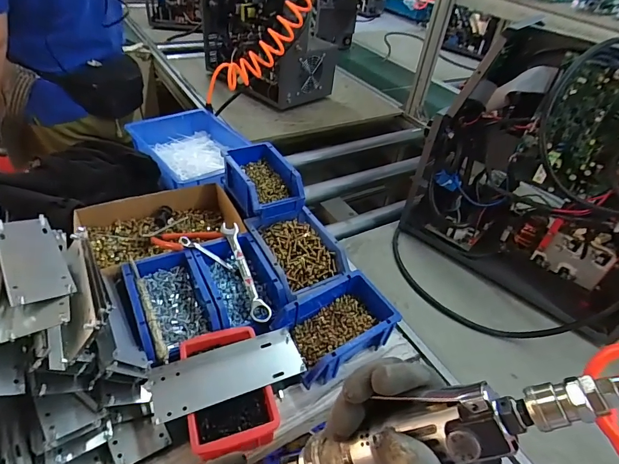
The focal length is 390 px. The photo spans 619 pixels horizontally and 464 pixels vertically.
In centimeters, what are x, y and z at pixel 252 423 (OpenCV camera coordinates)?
(-6.7, 22.4, 45.0)

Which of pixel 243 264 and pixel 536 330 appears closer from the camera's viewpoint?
pixel 243 264

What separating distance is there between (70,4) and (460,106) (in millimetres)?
945

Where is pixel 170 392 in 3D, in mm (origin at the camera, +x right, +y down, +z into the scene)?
(-162, 188, 451)

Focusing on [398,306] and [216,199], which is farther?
[216,199]

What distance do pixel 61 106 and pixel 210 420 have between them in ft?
3.309

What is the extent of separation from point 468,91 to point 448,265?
0.339 metres

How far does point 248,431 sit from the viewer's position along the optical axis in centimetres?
43.3

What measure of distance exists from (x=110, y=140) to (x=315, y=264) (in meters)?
0.914

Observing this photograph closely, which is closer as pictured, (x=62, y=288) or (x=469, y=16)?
(x=62, y=288)

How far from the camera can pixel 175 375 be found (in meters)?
0.468

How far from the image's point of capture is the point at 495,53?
0.599m

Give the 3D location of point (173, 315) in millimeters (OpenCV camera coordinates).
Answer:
(-197, 121, 559)

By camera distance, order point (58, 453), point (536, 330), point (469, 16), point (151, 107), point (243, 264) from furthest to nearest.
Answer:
point (469, 16)
point (151, 107)
point (536, 330)
point (243, 264)
point (58, 453)

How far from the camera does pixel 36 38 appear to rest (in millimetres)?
931

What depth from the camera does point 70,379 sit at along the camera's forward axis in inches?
16.97

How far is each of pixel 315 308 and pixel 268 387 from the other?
150 millimetres

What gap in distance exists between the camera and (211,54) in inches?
55.64

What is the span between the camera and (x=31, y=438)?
40.3cm

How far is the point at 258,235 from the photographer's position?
65.1 cm

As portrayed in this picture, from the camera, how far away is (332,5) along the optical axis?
175.4 centimetres

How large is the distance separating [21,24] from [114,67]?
246 mm

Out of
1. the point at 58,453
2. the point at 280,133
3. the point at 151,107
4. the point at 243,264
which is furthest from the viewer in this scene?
the point at 151,107
